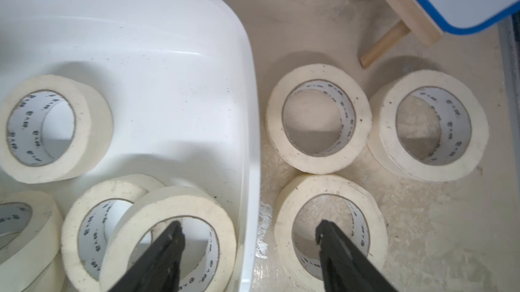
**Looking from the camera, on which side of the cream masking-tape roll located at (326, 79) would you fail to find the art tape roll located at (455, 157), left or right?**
left

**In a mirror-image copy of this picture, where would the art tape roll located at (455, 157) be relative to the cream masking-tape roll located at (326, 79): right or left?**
left

